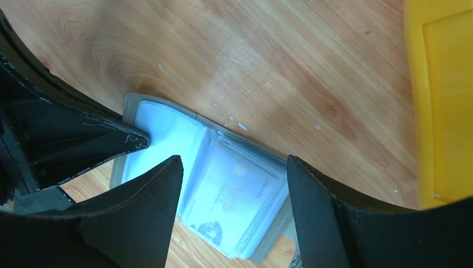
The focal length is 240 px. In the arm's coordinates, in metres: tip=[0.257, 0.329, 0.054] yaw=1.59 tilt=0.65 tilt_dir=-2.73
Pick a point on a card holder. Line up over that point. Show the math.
Card holder: pixel (188, 136)
Going straight down, the gripper lands at: (238, 146)
Offset right in the image ≈ -0.042 m
Offset up in the image ≈ 0.003 m
Image right, in the arm's axes = (cos(yaw), sin(yaw)) = (cos(1.59), sin(1.59)) = (-0.019, 1.000)
Image up, in the arm's axes = (-sin(yaw), cos(yaw)) = (-1.000, -0.019)
Move = offset right × image right + offset up × image up = -0.042 × (-0.019, 1.000) + 0.003 × (-1.000, -0.019) = (-0.002, -0.042) m
Goal = tip + move = (0.257, 0.329) + (-0.002, -0.042) = (0.255, 0.287) m
Length of the move = √((-0.002)² + (-0.042)²) = 0.042 m
Lined up before moving (within 0.02 m)? 0.042 ≥ 0.02, so no
